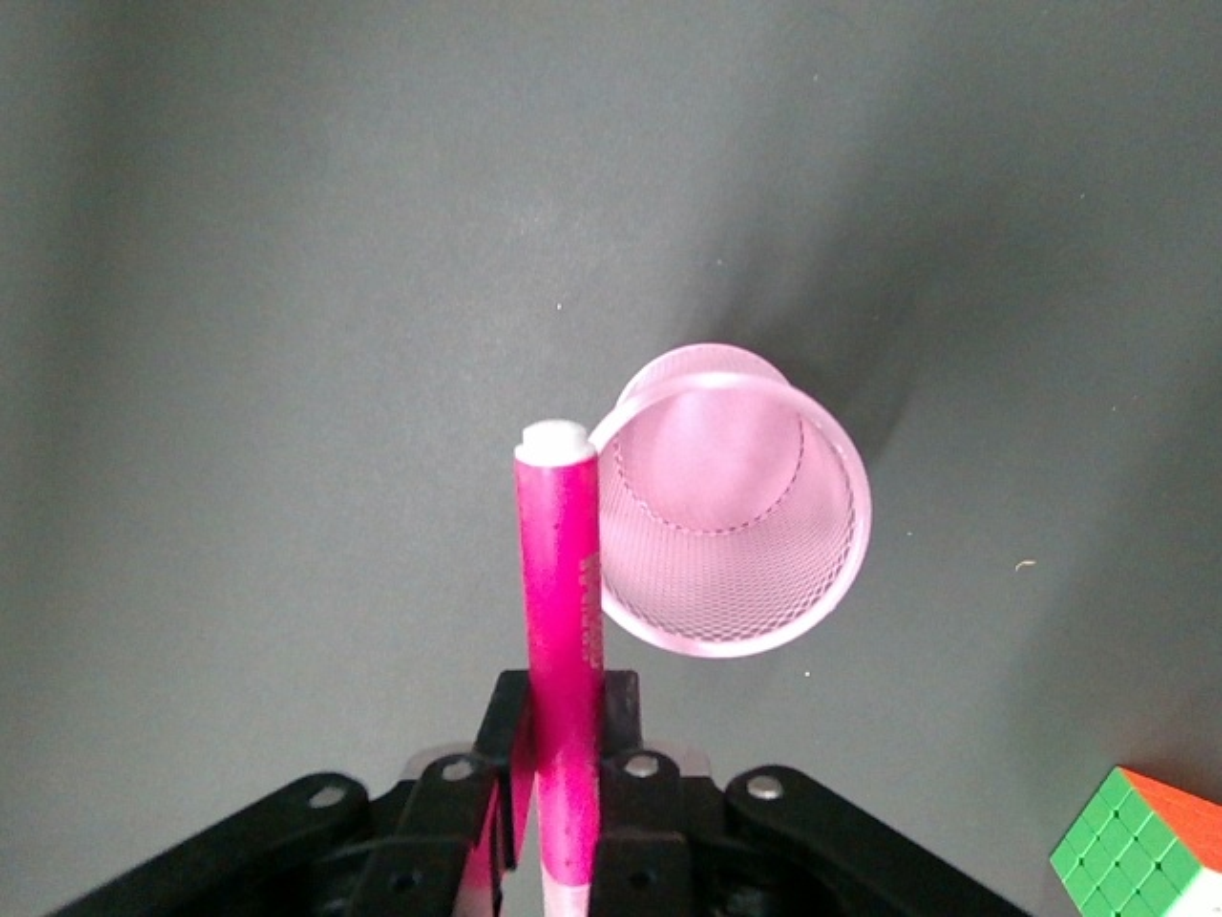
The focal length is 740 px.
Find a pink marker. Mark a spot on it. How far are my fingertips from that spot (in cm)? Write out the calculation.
Where the fingertips would meet: pixel (570, 746), depth ≈ 16.4 cm
Pink marker: pixel (558, 459), depth ≈ 13.0 cm
Ahead = object depth − fingertip depth = 13.0 − 16.4 = -3.4 cm
Right of the fingertips ≈ 0.0 cm
Down from the fingertips ≈ -6.4 cm
Distance = √(ahead² + right² + down²) = √((-3.4)² + 0.0² + (-6.4)²) = 7.2 cm
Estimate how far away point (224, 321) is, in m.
0.312
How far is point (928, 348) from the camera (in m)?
0.289
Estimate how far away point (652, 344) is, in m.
0.299
